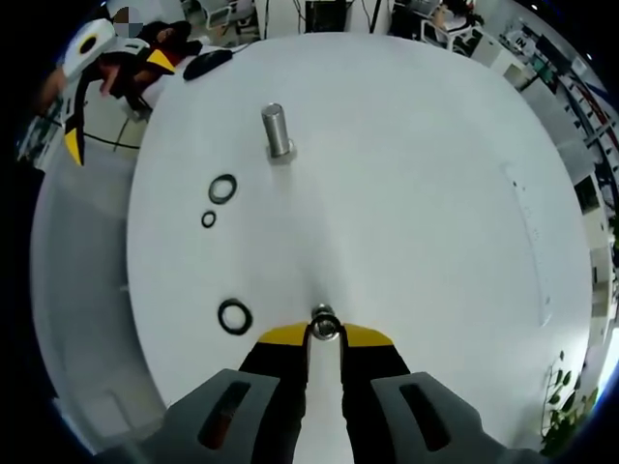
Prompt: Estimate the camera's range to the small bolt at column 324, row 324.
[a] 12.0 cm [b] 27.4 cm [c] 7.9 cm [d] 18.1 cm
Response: a

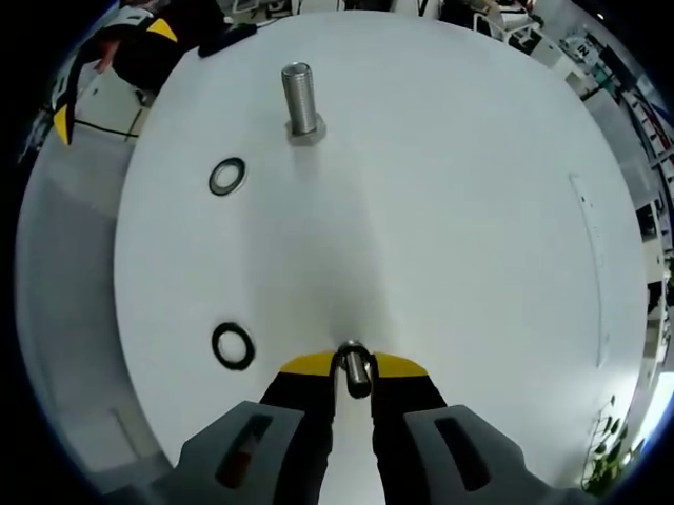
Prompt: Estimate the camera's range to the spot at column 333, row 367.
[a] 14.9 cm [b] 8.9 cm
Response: b

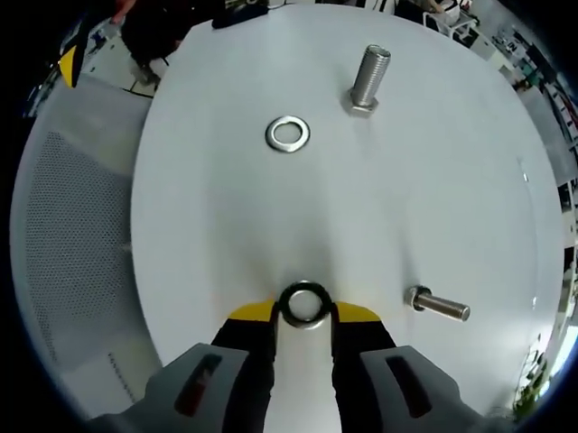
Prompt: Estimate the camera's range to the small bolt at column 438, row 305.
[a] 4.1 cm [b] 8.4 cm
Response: b

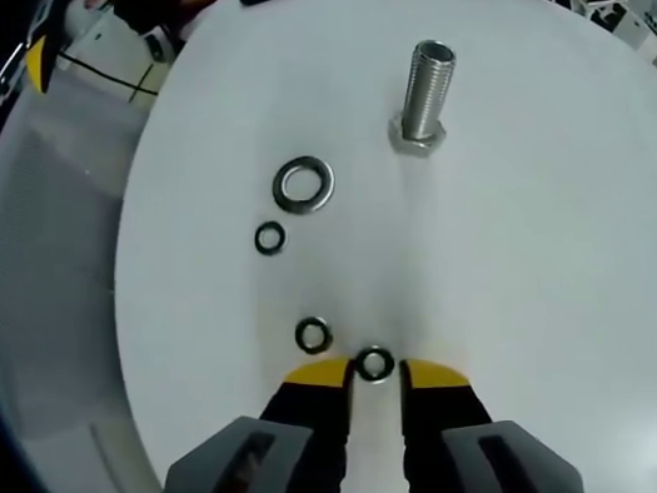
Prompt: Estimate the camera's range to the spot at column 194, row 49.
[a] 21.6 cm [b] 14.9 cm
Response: a

